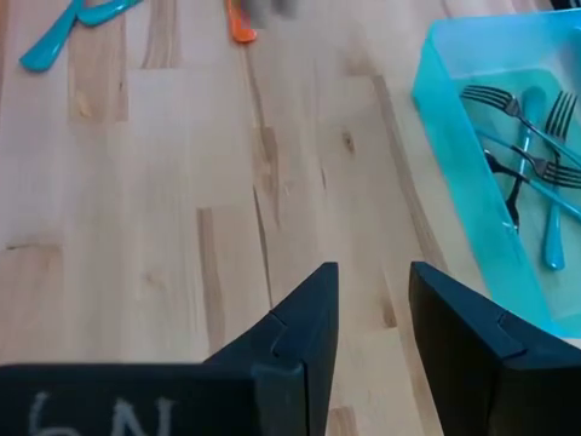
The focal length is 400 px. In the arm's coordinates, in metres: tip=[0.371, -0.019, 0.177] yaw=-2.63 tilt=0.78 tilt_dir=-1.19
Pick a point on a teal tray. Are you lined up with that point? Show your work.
Teal tray: at (553, 50)
Where the gripper would land if it went straight down: (323, 345)
Error right in the image ≈ 0.220 m
Error up in the image ≈ 0.282 m
Image right, in the arm's axes = (cos(yaw), sin(yaw)) = (cos(-2.63), sin(-2.63)) = (-0.872, -0.490)
Image up, in the arm's axes = (-sin(yaw), cos(yaw)) = (0.490, -0.872)
Move = error right * image right + error up * image up = 0.220 * (-0.872, -0.490) + 0.282 * (0.490, -0.872) = (-0.054, -0.354) m
Goal = tip + move = (0.371, -0.019) + (-0.054, -0.354) = (0.317, -0.373) m
Distance to move = sqrt((-0.054)^2 + (-0.354)^2) = 0.358 m
Lined up (within 0.02 m)? 0.358 >= 0.02, so no
